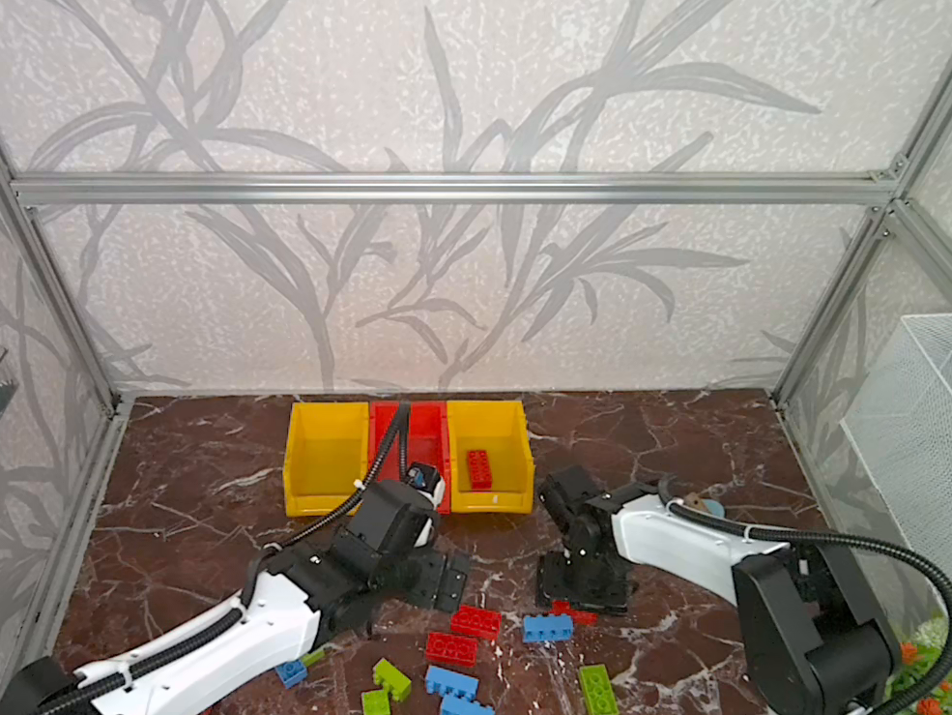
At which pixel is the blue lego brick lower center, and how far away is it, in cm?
(462, 708), 86.3 cm
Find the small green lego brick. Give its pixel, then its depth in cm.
(375, 706), 87.4 cm
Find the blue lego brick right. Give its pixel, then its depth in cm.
(551, 627), 93.5 cm
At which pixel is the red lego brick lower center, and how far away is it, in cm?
(458, 650), 91.8 cm
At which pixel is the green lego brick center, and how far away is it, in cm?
(385, 674), 88.9 cm
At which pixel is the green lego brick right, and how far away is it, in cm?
(600, 696), 88.3 cm
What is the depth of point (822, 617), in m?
0.562
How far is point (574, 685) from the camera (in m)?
0.908
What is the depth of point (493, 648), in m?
0.936
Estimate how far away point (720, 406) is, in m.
1.221
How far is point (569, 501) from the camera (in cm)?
81.7
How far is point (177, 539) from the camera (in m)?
1.049
